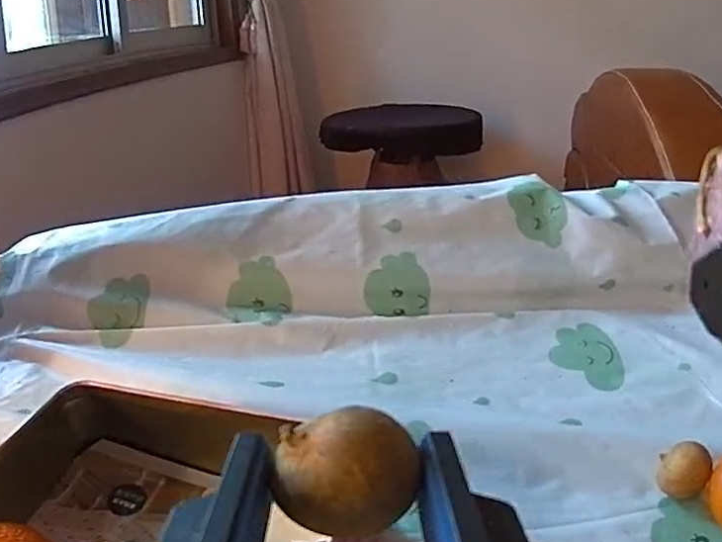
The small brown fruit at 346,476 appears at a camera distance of 0.10 m.
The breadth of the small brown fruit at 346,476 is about 0.03 m.
